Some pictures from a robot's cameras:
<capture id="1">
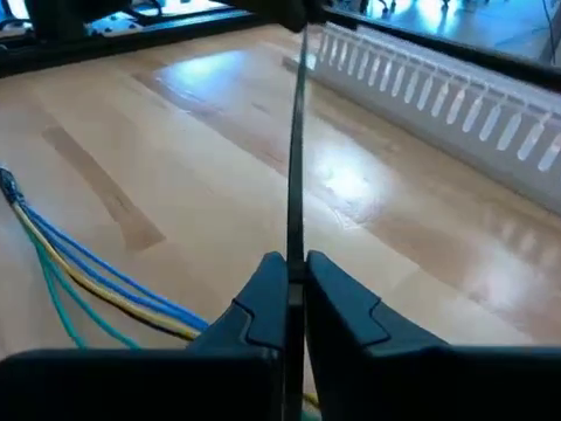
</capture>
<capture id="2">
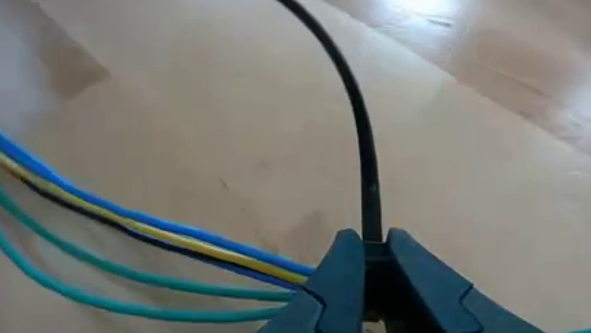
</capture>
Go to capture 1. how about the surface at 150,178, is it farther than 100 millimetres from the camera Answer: Yes.
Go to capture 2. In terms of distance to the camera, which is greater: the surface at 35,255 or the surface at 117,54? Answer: The surface at 117,54.
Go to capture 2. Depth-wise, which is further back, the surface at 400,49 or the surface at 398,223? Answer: The surface at 400,49.
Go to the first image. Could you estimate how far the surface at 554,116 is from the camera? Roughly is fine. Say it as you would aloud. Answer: Two hundred twenty-nine millimetres.
